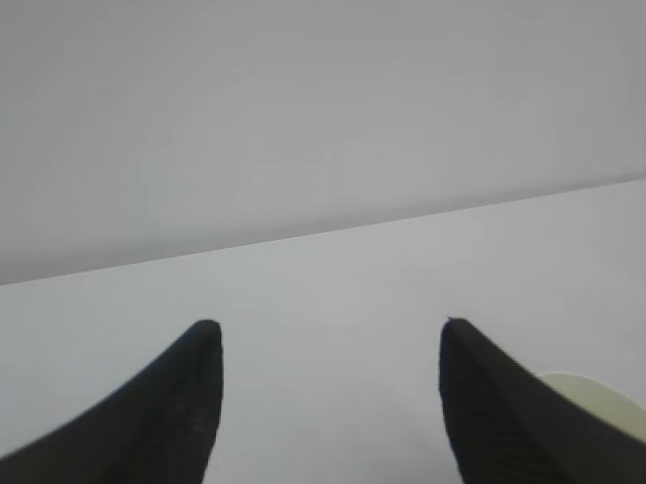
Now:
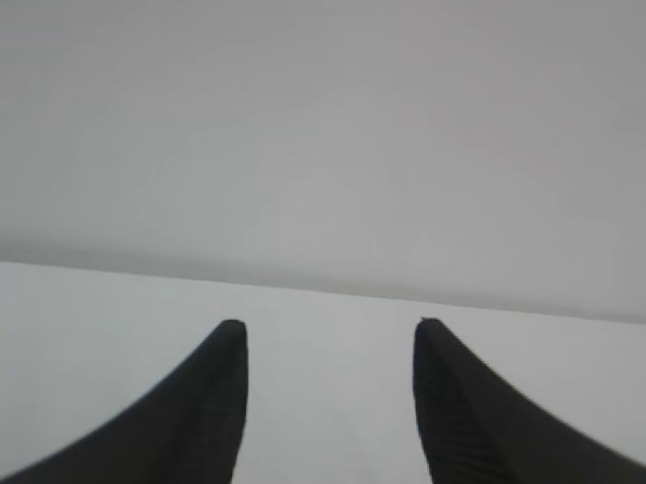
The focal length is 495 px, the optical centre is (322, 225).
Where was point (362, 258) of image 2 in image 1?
[308, 200]
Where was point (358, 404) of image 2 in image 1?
[331, 343]
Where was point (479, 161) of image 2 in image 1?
[396, 70]
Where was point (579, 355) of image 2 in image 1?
[544, 234]
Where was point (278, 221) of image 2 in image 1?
[207, 186]
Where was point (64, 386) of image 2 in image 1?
[15, 412]
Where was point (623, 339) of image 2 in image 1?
[585, 207]
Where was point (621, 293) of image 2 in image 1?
[574, 164]
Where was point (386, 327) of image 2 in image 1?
[347, 261]
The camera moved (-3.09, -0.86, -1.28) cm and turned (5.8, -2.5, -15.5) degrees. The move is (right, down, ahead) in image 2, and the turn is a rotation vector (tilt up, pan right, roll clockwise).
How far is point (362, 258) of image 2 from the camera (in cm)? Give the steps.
Match in image 1: (308, 200)
Lens distortion: small
With the camera's turn undone = (308, 200) rotated by (-5.8, 2.5, 15.5) degrees = (330, 250)
Disparity in x = 330 - 362 = -32 px
Pixels from centre = 330 - 322 = 8 px
Depth = (focal length * move right - pixels from centre * move ahead) / disparity = (495 * (-3.09) - 8 * (-1.28)) / (-32) = (-1529.55 - (-10.24)) / (-32) = -1519.31 / (-32) = 47.5 cm
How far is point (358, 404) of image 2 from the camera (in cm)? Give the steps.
Match in image 1: (331, 343)
Lens distortion: small
With the camera's turn undone = (331, 343) rotated by (-5.8, 2.5, 15.5) degrees = (313, 398)
Disparity in x = 313 - 358 = -45 px
Pixels from centre = 313 - 322 = -9 px
Depth = (focal length * move right - pixels from centre * move ahead) / disparity = (495 * (-3.09) - (-9) * (-1.28)) / (-45) = (-1529.55 - 11.52) / (-45) = -1541.07 / (-45) = 34.2 cm
